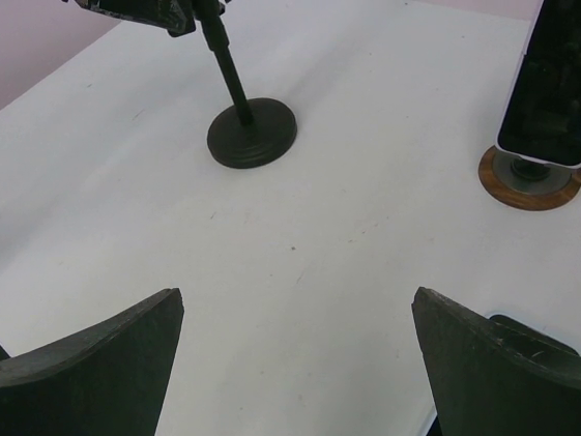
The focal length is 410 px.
Query: In image terms, is the needed movement of the phone stand at (526,185) to the left or to the right to align it with the gripper?
Result: Left.
Query: Direction in the image for moving the black phone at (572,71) to the phone stand at (526,185)? Answer up or down.
Result: Down.
Query: which direction should the gripper slide sideways so it gets closer to the black phone?
Result: Right.
